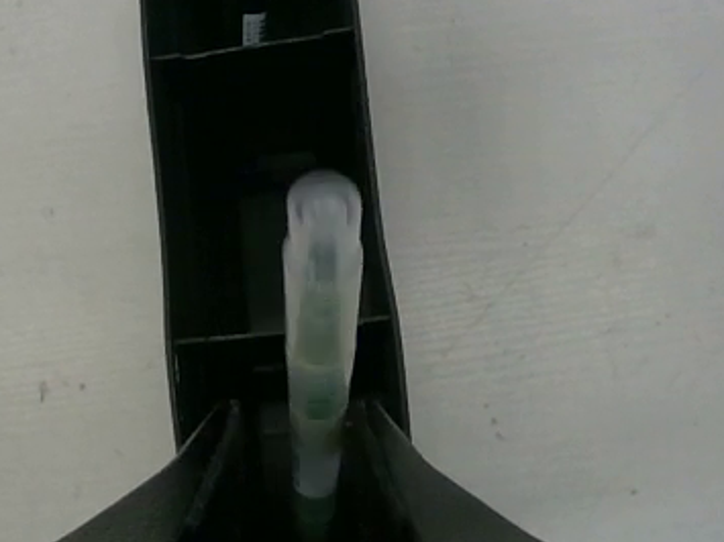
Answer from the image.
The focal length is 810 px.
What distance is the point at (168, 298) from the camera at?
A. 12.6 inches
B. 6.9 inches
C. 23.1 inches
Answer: B. 6.9 inches
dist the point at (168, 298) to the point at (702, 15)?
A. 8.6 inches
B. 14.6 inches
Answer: A. 8.6 inches
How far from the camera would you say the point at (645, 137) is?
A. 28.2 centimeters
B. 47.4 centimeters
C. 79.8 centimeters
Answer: A. 28.2 centimeters
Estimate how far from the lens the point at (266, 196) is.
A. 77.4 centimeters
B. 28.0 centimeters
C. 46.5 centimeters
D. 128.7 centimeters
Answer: B. 28.0 centimeters
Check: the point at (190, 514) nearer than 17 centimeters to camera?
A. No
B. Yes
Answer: B. Yes
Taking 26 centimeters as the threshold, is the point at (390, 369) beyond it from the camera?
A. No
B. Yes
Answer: A. No
